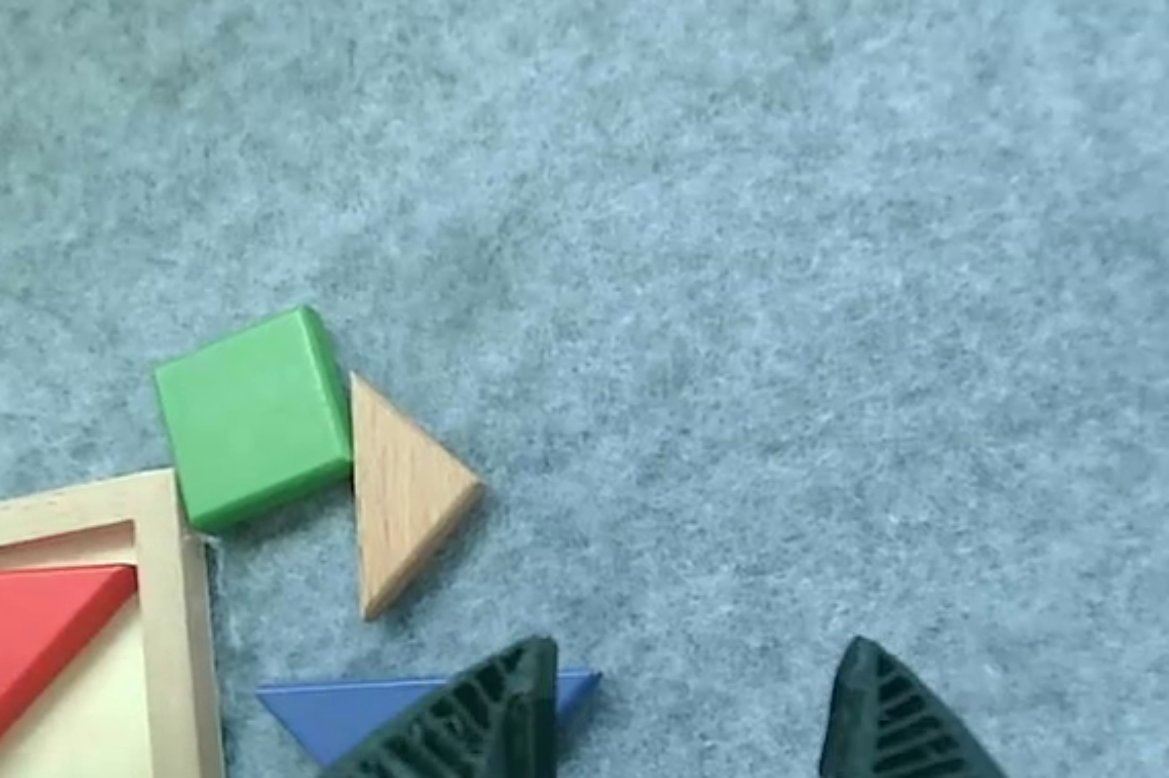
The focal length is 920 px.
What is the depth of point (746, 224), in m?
0.182
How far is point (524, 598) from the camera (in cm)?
17.8
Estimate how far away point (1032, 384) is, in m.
0.168
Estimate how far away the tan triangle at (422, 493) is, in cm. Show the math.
Real size ≈ 2.4 cm
Edges: (356, 496), (483, 492)
Size in the image = sqrt((483 - 356)^2 + (496 - 492)^2) = 127 px
Depth = focal length * real size / size in the image = 920 * 2.4 / 127 = 17.4 cm
